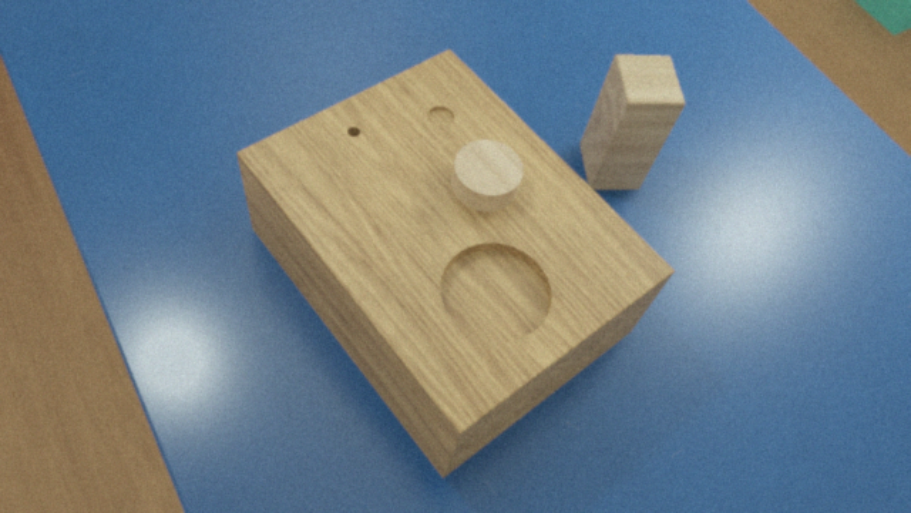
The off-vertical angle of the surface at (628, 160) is 0°.
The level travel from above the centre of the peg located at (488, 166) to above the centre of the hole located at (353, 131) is 7 centimeters.
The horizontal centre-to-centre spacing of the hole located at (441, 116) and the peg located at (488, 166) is 5 centimeters.
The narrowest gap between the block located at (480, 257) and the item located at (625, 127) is 5 centimeters.
